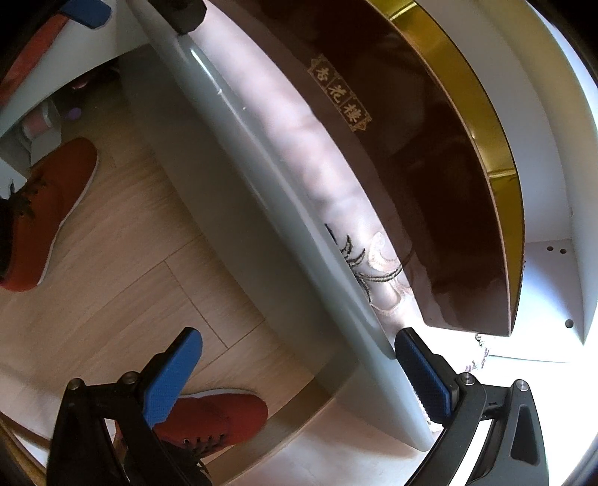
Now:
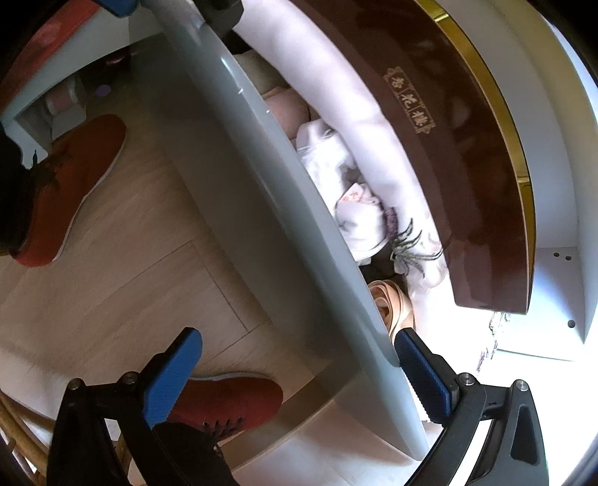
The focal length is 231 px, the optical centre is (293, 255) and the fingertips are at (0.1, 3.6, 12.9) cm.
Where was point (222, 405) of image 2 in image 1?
[205, 422]
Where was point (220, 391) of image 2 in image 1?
[202, 409]
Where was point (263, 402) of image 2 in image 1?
[246, 418]
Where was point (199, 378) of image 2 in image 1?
[182, 396]
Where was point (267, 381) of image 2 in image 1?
[250, 396]
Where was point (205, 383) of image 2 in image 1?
[187, 400]
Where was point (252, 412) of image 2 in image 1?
[235, 428]
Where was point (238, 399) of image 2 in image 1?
[221, 416]
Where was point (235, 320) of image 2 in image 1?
[214, 337]
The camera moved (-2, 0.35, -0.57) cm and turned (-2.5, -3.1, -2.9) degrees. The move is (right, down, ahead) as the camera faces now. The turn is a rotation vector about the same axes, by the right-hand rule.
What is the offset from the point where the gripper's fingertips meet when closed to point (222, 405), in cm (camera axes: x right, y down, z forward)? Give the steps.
Match in image 1: (205, 422)
Lens distortion: too large to triangulate
Depth ≈ 24.7 cm
Right of the camera ≈ -9.4 cm
Down from the camera ≈ 19.8 cm
From the fingertips = (right, down, depth) - fingertips = (-9.4, 19.8, 24.7) - (0.1, 3.6, 12.9) = (-9.5, 16.2, 11.8) cm
Would closing now pinch that exact spot? no
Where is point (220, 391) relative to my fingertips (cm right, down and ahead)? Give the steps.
Match in image 1: (202, 409)
Lens distortion: too large to triangulate
Depth ≈ 26.6 cm
Right of the camera ≈ -10.1 cm
Down from the camera ≈ 18.8 cm
From the fingertips = (right, down, depth) - fingertips = (-10.1, 18.8, 26.6) - (0.1, 3.6, 12.9) = (-10.2, 15.2, 13.7) cm
Would closing now pinch that exact spot? no
